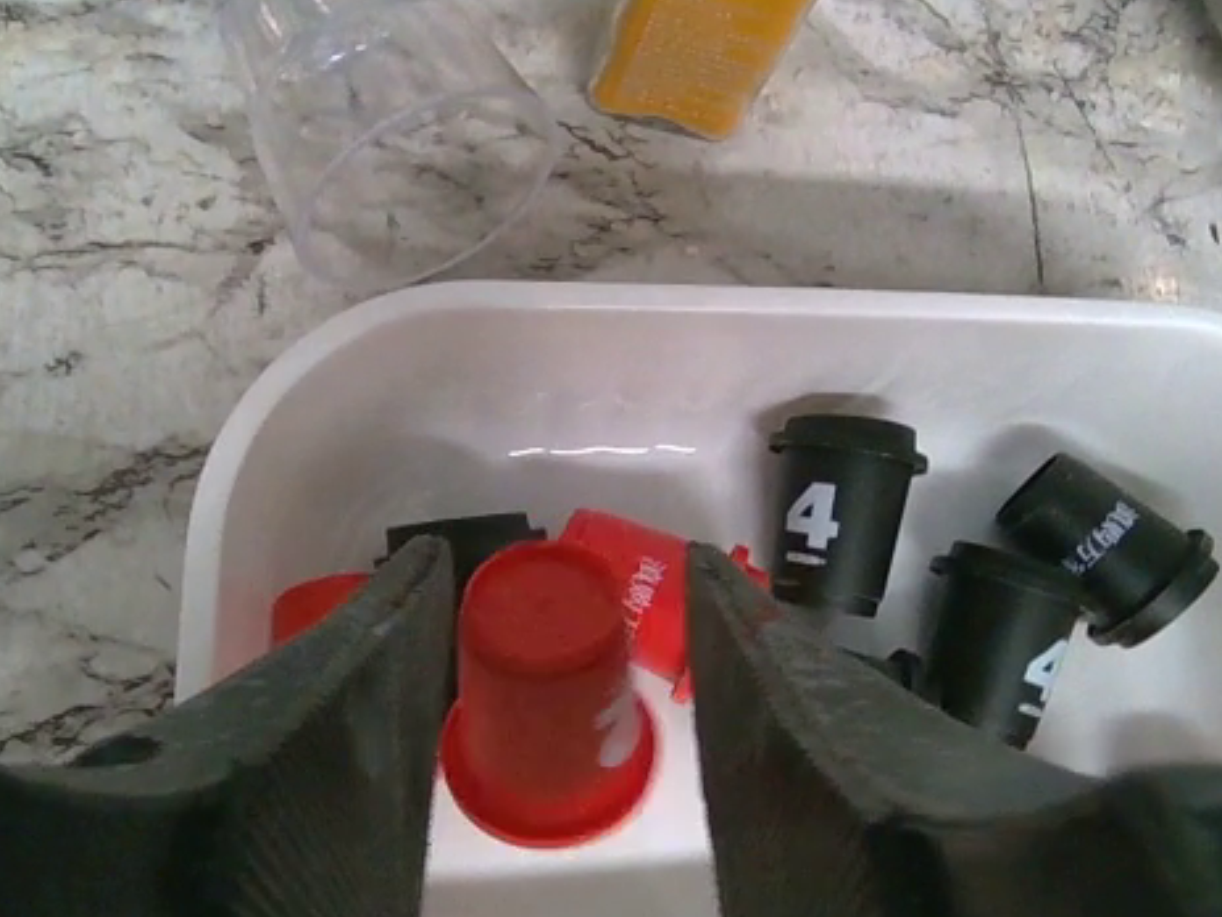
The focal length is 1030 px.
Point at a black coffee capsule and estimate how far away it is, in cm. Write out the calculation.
Pixel: (1144, 567)
Edges: (1043, 465), (1176, 614)
Span in pixels = √((1176 - 1043)² + (614 - 465)²) = 200 px
True span ≈ 4.4 cm
Distance = focal length · true span / span in pixels = 1030 · 4.4 / 200 = 22.7 cm
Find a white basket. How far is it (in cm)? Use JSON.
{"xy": [546, 401], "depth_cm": 22.8}
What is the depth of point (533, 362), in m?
0.21
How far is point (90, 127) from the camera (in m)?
0.25
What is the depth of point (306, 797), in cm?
6.8
